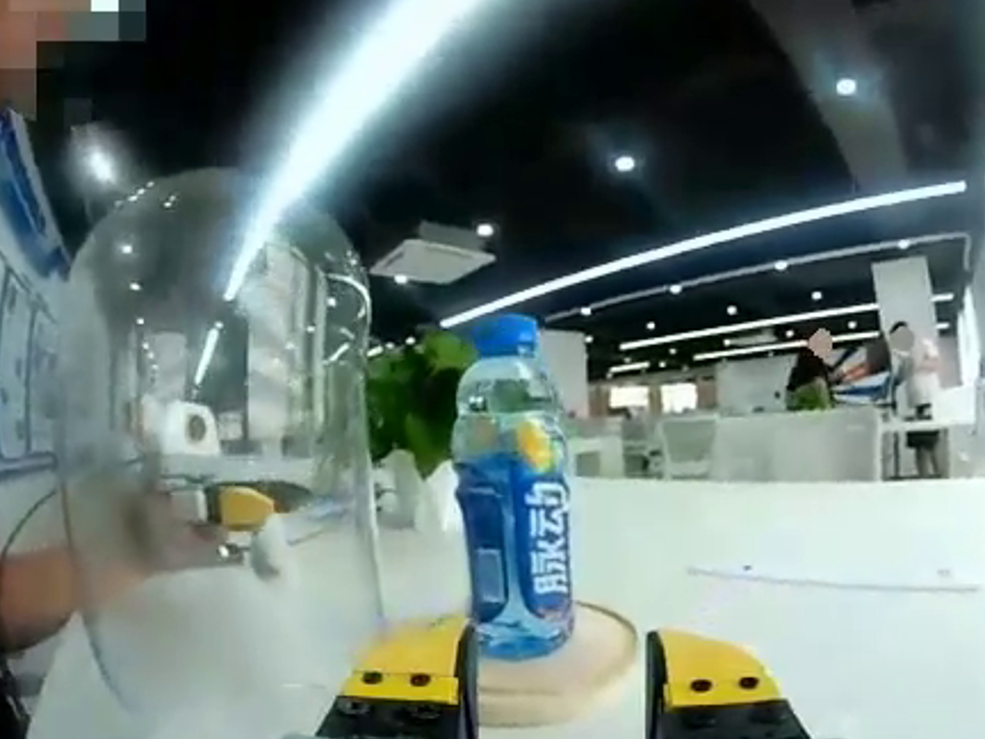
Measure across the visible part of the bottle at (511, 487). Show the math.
Real size: about 6.2 cm
Opposite edges: (460, 494), (566, 480)
Apparent size = sqrt((566 - 460)^2 + (494 - 480)^2) = 107 px
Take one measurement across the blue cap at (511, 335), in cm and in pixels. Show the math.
Real size: about 3.9 cm
Opposite edges: (472, 338), (536, 334)
Apparent size = sqrt((536 - 472)^2 + (338 - 334)^2) = 64 px
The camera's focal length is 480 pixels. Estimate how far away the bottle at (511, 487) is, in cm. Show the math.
Depth = focal length * real size / apparent size = 480 * 6.2 / 107 = 27.8 cm
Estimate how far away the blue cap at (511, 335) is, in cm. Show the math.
Depth = focal length * real size / apparent size = 480 * 3.9 / 64 = 29.2 cm
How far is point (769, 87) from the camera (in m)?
2.279
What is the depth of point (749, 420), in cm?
117.4
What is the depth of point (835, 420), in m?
1.011
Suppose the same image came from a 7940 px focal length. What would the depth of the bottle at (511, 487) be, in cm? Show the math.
Depth = focal length * real size / apparent size = 7940 * 6.2 / 107 = 460.1 cm
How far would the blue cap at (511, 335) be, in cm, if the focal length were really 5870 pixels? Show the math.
Depth = focal length * real size / apparent size = 5870 * 3.9 / 64 = 357.7 cm
